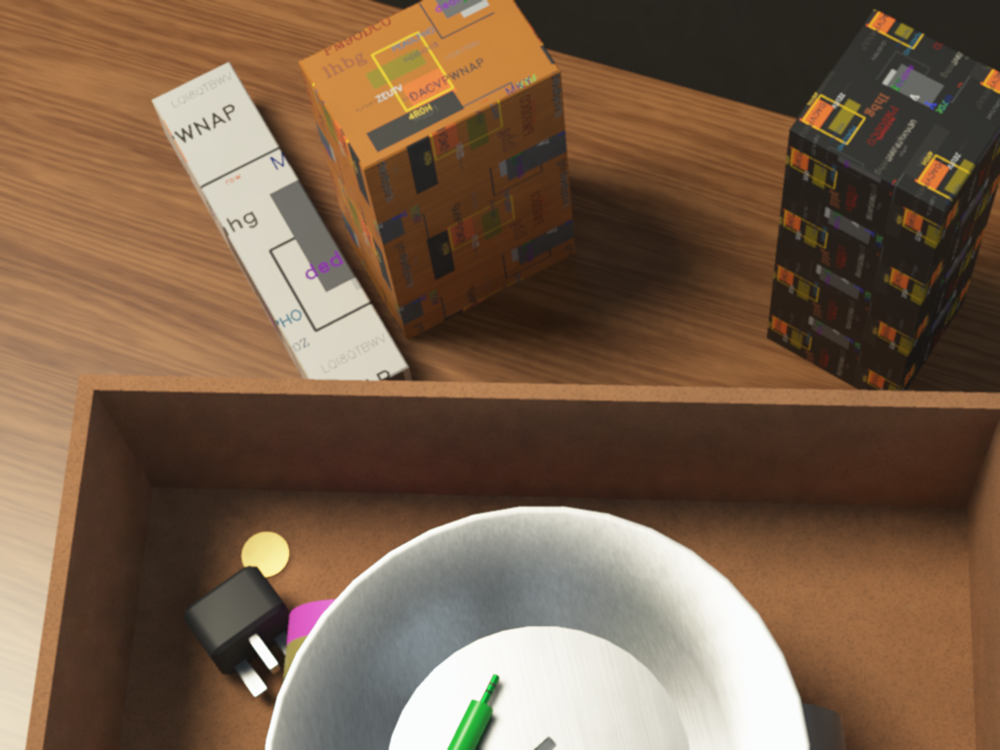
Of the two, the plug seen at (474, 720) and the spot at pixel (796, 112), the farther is the spot at pixel (796, 112).
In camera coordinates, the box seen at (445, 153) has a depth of 0.913 metres.
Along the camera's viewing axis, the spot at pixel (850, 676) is 0.958 metres out.
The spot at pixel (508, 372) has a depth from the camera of 1.034 metres.
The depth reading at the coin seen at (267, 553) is 0.999 metres.
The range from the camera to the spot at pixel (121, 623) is 0.966 metres.
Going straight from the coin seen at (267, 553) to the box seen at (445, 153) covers 0.217 metres.
